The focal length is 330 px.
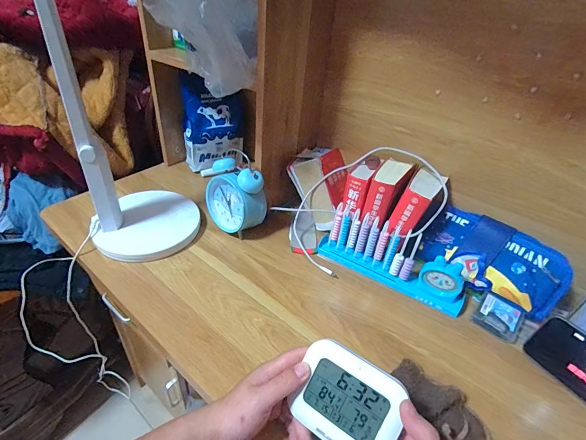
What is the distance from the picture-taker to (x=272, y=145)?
1.986ft

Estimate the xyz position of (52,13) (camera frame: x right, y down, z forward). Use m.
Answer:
(-0.305, -0.261, 0.398)

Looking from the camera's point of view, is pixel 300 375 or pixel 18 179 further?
pixel 18 179

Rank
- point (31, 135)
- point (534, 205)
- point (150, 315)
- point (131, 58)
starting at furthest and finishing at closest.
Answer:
1. point (131, 58)
2. point (31, 135)
3. point (534, 205)
4. point (150, 315)

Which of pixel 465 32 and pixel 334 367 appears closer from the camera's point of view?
pixel 334 367

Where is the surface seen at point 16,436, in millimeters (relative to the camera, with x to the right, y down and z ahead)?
(-732, 573, 824)

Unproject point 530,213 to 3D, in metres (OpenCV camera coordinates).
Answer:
(0.367, -0.010, 0.541)

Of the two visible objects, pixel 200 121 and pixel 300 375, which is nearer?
pixel 300 375

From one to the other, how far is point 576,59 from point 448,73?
0.476 ft

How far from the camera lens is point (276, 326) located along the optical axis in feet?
1.579

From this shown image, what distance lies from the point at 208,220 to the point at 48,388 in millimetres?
697

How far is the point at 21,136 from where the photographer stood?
0.632 meters

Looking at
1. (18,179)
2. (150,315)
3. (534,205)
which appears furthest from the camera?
(18,179)

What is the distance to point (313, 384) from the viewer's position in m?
0.343

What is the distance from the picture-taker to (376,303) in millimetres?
545

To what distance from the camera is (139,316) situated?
1.548 feet

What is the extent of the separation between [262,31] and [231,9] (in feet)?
0.438

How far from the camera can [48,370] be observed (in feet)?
2.731

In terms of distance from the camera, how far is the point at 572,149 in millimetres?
469

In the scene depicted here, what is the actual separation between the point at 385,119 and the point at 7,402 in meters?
1.098

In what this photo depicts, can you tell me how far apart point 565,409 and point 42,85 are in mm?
991

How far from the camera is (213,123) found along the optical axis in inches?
29.78

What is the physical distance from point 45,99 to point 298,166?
20.50 inches
